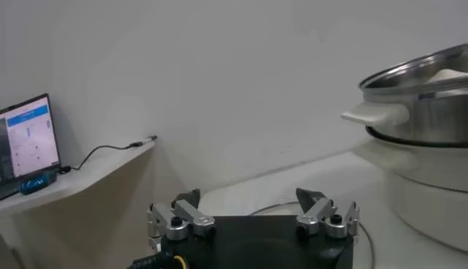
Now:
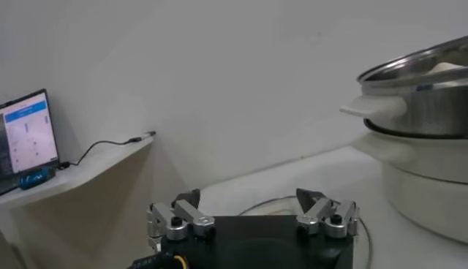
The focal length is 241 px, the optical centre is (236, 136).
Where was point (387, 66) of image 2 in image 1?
[388, 72]
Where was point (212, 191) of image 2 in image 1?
[213, 197]
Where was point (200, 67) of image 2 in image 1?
[202, 72]
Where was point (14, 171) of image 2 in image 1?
[16, 175]
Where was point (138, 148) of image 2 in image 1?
[139, 152]
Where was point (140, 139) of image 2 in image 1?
[141, 143]
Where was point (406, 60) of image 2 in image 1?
[407, 66]
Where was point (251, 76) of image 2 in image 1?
[253, 81]
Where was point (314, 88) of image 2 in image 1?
[315, 93]
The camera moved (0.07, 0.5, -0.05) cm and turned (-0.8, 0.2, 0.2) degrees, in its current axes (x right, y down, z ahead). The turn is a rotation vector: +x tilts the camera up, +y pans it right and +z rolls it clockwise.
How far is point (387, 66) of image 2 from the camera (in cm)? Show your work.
Match in image 1: (388, 72)
Lens distortion: small
Without the rotation = (388, 72) rotated by (0.8, -0.2, -0.2) degrees = (387, 68)
Parallax in y = 68 - 66 = 2 px, too small to triangulate
Depth: about 43.6 cm
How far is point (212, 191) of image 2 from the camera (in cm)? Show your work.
Match in image 1: (213, 197)
Lens distortion: small
Without the rotation = (213, 197) rotated by (0.8, -0.2, -0.2) degrees = (212, 194)
Parallax in y = 194 - 191 = 3 px, too small to triangulate
Depth: about 70.5 cm
